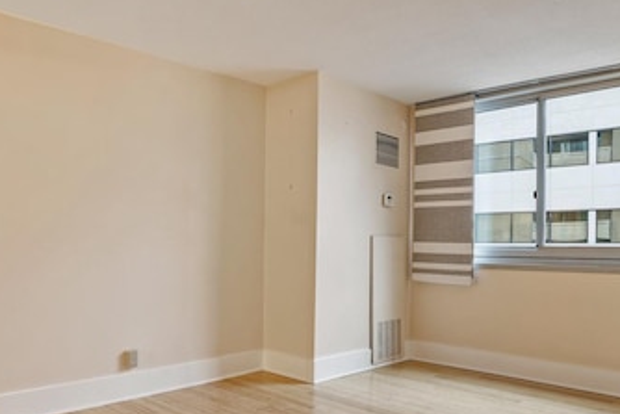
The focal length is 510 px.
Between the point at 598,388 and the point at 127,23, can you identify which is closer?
the point at 127,23

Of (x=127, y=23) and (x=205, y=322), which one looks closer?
(x=127, y=23)

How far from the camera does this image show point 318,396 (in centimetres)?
364

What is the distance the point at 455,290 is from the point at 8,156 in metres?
3.78

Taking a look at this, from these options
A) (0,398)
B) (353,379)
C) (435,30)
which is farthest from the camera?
(353,379)

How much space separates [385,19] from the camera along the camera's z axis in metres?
3.21

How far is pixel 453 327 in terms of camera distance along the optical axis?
15.6 ft

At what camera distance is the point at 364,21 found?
3234 mm

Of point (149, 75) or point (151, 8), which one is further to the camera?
point (149, 75)

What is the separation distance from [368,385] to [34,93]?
3.14 meters

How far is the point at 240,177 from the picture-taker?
170 inches

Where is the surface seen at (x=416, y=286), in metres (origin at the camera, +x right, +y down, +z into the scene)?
(1.03, 0.80, 5.05)

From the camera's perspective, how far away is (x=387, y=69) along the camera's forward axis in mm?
4123

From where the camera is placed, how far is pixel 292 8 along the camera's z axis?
3.05 meters

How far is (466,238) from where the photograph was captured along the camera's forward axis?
184 inches

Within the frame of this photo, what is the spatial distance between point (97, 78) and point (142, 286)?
1461 mm

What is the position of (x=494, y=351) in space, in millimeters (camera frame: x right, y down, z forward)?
(1590, 1275, 4489)

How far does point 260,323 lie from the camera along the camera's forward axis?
437cm

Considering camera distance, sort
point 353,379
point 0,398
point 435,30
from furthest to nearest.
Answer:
1. point 353,379
2. point 435,30
3. point 0,398

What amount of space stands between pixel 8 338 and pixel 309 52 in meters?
2.75

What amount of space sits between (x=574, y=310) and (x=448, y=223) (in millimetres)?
1248

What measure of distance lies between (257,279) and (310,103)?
154 centimetres

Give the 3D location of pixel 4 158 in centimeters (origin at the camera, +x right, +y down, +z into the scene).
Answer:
(-184, -28, 298)
